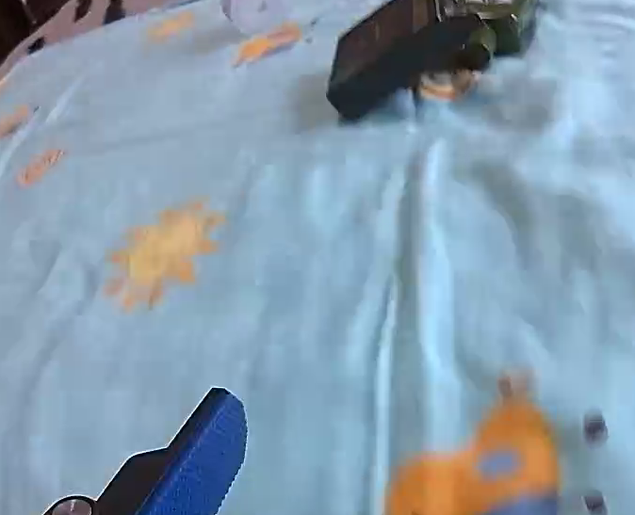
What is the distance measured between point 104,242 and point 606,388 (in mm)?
243

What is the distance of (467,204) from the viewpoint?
211 millimetres

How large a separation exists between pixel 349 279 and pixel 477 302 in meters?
0.05

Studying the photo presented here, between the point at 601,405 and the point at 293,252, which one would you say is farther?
the point at 293,252

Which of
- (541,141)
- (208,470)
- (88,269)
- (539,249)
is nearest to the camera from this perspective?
(208,470)

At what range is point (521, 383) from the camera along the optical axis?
0.495 feet

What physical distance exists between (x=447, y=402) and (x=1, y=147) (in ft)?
1.54

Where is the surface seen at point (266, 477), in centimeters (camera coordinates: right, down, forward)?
(-1.7, 6.5, 16.5)

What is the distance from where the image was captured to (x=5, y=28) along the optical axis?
139.6 centimetres

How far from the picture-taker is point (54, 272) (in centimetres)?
28.5

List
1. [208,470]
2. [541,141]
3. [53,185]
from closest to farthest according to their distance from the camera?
1. [208,470]
2. [541,141]
3. [53,185]

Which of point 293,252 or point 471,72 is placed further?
point 471,72

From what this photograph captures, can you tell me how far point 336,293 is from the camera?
20.5 cm

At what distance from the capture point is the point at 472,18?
24.0 cm

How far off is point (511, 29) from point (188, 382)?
23.2 centimetres

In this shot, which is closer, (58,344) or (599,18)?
(58,344)

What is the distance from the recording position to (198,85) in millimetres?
392

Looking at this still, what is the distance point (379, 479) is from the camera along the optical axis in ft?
0.49

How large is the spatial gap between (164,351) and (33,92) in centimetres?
45.6

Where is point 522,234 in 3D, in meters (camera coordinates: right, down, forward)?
(0.069, -0.008, 0.189)

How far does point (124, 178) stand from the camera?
33.0 centimetres

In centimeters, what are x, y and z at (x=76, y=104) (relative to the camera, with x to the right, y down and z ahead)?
(-21.3, -12.6, 46.0)

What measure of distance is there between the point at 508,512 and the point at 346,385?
0.208ft
